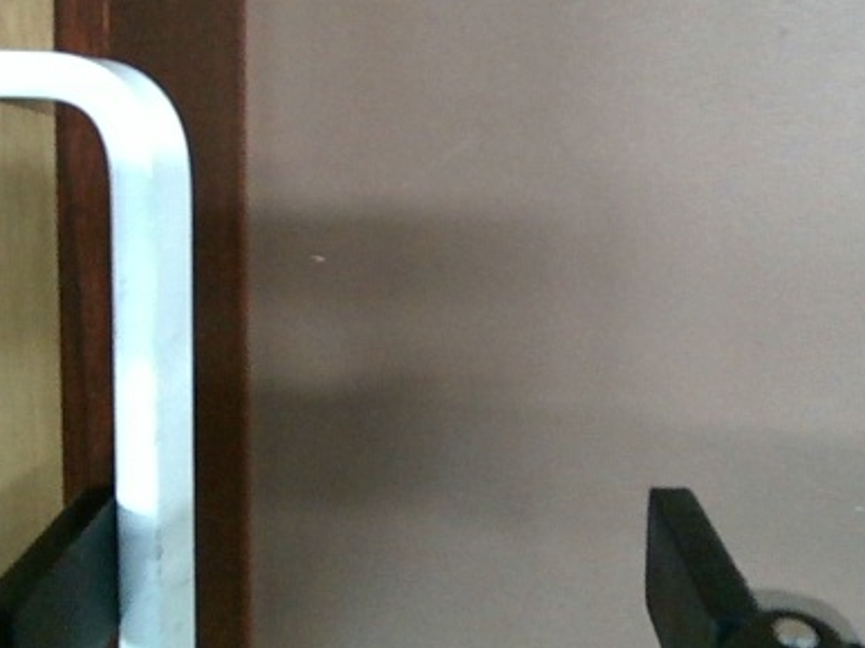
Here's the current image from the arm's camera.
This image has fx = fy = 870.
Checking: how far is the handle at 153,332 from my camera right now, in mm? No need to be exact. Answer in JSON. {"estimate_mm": 133}
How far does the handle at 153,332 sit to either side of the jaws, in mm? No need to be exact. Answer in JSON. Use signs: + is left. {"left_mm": 34}
